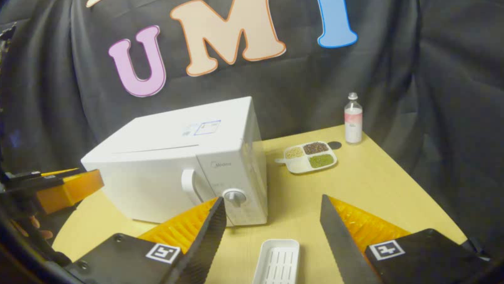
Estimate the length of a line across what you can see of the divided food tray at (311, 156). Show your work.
Actual span ~ 17.6 cm
Edges: (279, 163), (333, 152)
Span in pixels = sqrt((333 - 279)**2 + (163 - 152)**2) = 55 px
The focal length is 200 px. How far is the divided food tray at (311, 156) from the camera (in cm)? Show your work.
Depth = focal length * actual span / span in pixels = 200 * 17.6 / 55 = 64.0 cm
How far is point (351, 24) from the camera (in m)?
0.622
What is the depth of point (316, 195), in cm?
46.1
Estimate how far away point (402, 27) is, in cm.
61.2
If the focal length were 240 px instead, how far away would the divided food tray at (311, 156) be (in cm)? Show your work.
Depth = focal length * actual span / span in pixels = 240 * 17.6 / 55 = 76.8 cm
